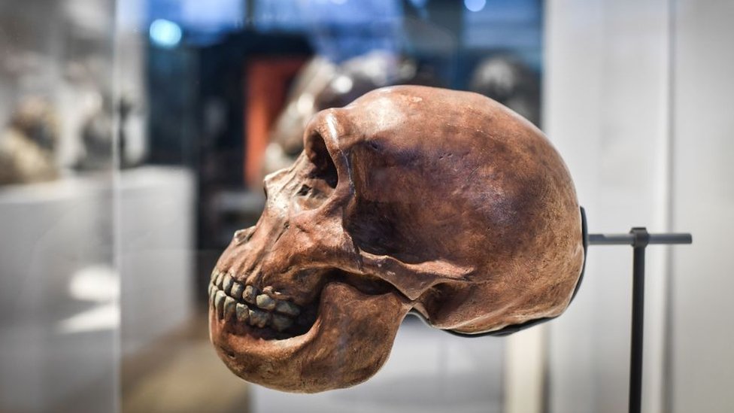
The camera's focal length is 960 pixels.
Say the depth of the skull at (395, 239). 20.2 in
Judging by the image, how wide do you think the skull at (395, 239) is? 5.1 in
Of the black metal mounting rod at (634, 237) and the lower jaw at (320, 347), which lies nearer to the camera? The lower jaw
